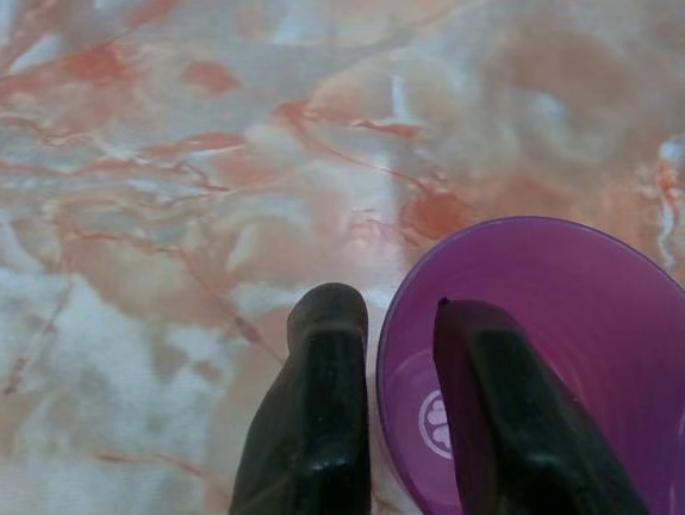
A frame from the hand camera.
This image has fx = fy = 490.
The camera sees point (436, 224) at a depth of 20.4 cm.
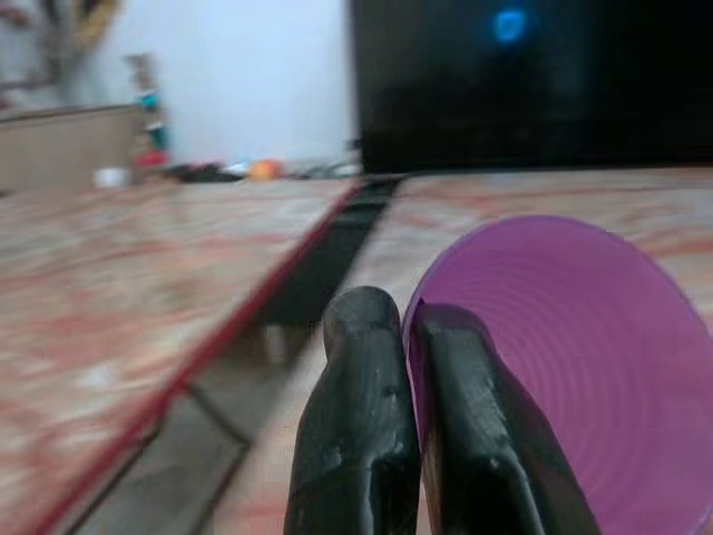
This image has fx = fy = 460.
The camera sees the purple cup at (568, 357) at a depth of 12.8 cm.
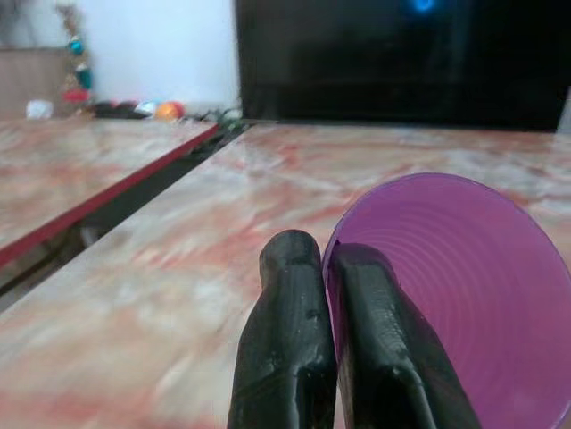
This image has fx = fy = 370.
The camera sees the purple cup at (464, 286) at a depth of 12.4 cm.
